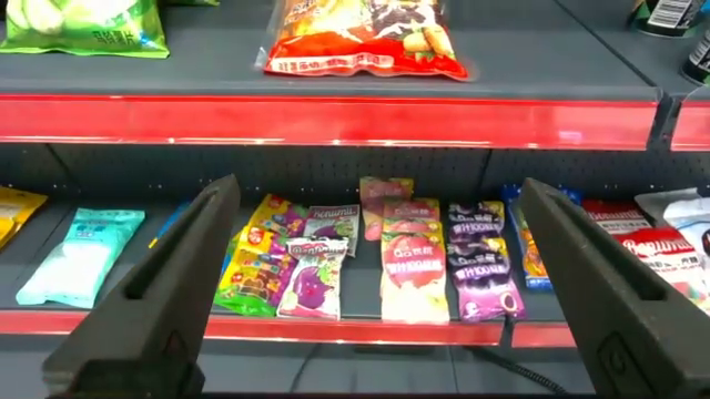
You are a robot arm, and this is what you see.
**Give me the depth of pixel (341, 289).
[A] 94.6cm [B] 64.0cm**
[B] 64.0cm

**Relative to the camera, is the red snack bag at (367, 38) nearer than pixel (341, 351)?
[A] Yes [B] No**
[A] Yes

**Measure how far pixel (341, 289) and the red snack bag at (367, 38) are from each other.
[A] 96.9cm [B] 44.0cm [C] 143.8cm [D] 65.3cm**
[B] 44.0cm

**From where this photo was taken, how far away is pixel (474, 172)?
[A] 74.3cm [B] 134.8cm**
[A] 74.3cm

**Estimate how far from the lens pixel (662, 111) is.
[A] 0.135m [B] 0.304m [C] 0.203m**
[B] 0.304m

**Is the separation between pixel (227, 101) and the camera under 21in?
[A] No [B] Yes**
[B] Yes

